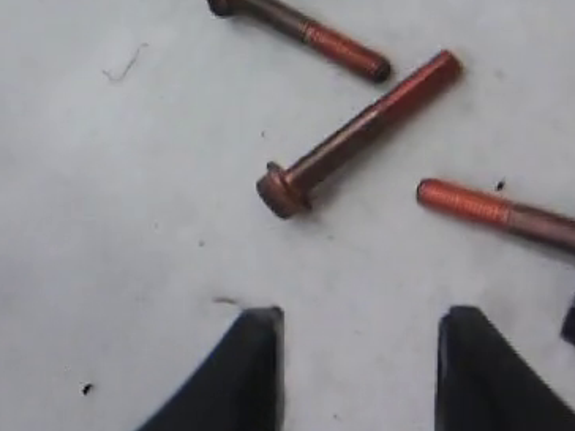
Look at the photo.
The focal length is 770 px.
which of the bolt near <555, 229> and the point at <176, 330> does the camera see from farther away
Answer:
the point at <176, 330>
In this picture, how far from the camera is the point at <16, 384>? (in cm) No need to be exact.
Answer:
28 cm
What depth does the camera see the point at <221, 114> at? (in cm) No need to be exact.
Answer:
26 cm
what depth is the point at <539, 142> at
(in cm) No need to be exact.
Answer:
21 cm
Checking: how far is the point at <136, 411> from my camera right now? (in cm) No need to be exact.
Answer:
26 cm
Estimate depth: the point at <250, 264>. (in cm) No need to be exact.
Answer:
25 cm
